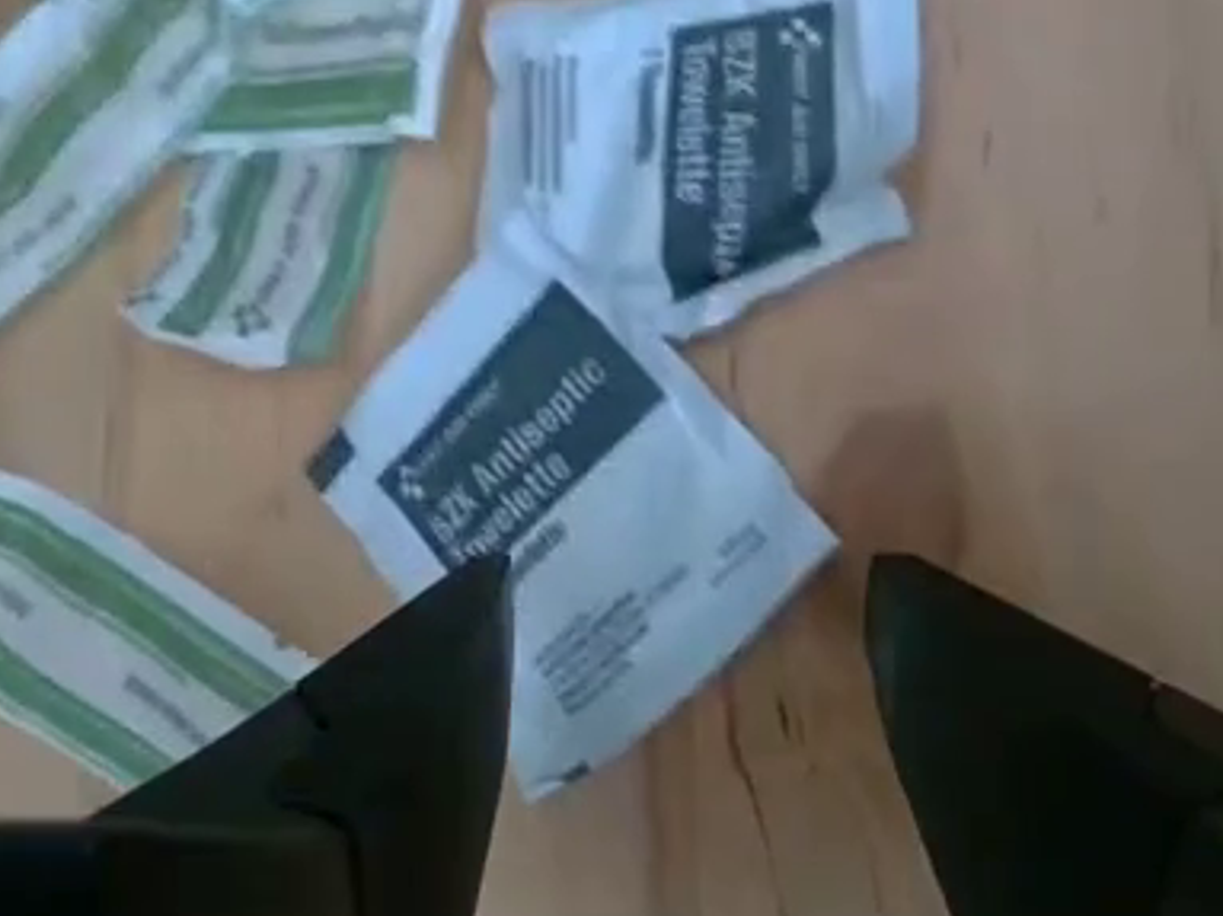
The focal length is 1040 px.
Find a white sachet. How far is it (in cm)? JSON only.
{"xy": [541, 445], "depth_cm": 13.1}
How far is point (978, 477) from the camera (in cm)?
11.3
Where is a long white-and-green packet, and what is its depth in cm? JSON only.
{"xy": [7, 601], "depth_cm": 16.4}
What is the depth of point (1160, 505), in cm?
10.6
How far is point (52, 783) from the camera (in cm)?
15.6
